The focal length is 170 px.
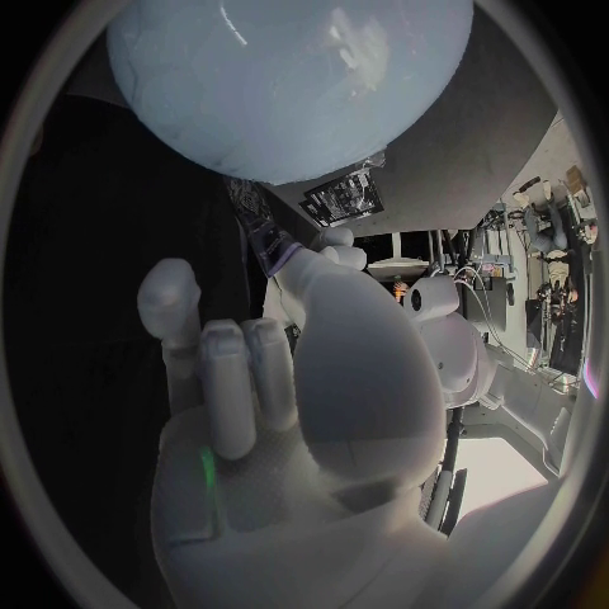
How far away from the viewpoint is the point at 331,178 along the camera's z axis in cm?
33.9

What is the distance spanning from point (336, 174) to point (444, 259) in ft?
4.056

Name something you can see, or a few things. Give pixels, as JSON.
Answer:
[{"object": "thin translucent strip", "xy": [260, 229]}]

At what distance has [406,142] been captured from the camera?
0.714ft

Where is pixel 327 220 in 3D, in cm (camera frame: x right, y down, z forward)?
(8.6, -20.4, 49.0)

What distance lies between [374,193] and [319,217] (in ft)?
0.593

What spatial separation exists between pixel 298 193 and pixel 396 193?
0.842 feet

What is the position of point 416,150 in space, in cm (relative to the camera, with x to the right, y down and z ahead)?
(21.9, -23.1, 22.5)

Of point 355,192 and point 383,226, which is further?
point 383,226

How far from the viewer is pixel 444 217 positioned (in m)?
0.409

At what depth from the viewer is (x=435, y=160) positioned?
0.230 metres

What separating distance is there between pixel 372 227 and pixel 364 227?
0.094 ft

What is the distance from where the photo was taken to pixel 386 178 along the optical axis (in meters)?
0.321

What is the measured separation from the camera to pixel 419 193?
0.341m

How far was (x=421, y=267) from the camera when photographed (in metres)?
1.354

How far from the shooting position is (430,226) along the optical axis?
0.483 meters
